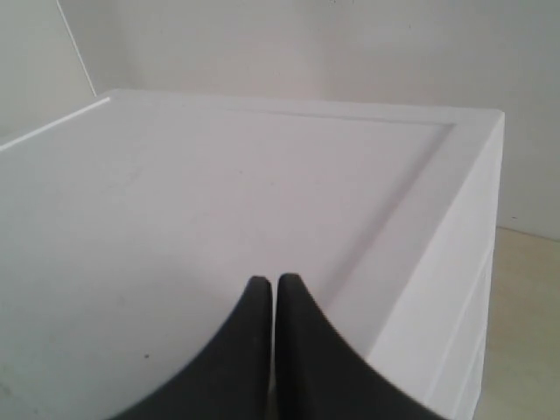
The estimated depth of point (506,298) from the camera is 419 mm.
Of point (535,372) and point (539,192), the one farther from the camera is point (539,192).
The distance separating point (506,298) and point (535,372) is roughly 83 mm.
